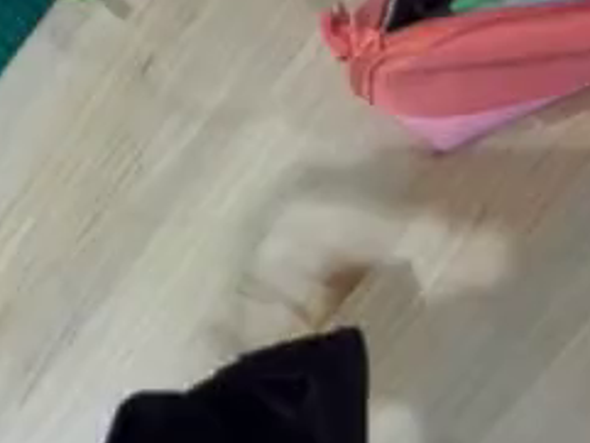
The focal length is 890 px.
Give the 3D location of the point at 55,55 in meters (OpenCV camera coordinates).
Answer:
(-0.115, -0.080, 0.449)

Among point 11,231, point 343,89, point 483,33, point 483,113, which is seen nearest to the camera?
point 483,33

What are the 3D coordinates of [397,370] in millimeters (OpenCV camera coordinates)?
(48, 70, 410)

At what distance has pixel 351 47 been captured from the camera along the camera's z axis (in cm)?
36.4

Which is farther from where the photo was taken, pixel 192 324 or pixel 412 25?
pixel 192 324

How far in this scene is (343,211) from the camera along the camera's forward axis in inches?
16.48

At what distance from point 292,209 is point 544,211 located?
11.7cm

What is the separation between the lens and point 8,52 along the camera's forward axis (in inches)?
17.75

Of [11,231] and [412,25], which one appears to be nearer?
[412,25]

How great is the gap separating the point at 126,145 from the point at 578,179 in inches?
8.43

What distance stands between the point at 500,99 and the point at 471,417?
14.5 cm

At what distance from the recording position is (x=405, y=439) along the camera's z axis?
40.8 centimetres

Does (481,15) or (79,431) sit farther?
(79,431)

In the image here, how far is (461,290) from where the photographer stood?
16.01 inches

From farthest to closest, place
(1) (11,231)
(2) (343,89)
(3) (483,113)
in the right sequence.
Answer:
(1) (11,231)
(2) (343,89)
(3) (483,113)

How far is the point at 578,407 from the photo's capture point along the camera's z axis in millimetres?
394

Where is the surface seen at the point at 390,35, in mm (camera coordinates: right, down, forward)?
(37, -71, 348)

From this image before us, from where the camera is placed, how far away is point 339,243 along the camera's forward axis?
1.373 ft

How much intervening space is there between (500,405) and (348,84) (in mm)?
165

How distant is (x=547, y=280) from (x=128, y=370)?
204mm

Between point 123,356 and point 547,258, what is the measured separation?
0.679 ft

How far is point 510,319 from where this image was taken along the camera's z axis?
0.402 m

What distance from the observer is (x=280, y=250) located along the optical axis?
0.424m
